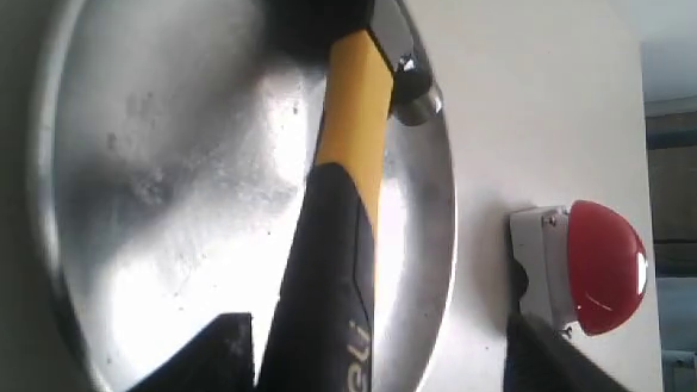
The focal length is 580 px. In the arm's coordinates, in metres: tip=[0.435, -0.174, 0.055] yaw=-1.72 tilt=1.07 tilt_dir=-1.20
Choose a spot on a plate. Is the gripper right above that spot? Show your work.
Plate: at (179, 106)
Going straight down, the gripper lands at: (159, 330)
Gap right in the picture ≈ 0.005 m
Gap up in the picture ≈ 0.062 m
Picture right, in the arm's axes = (cos(yaw), sin(yaw)) = (cos(-1.72), sin(-1.72)) = (-0.149, -0.989)
Picture up, in the arm's axes = (-sin(yaw), cos(yaw)) = (0.989, -0.149)
Move = gap right × picture right + gap up × picture up = 0.005 × (-0.149, -0.989) + 0.062 × (0.989, -0.149) = (0.061, -0.014) m
New position = tip + move = (0.435, -0.174) + (0.061, -0.014) = (0.496, -0.188) m
Distance to move = √(0.061² + (-0.014)²) = 0.063 m
Lined up (within 0.02 m)? 0.063 ≥ 0.02, so no
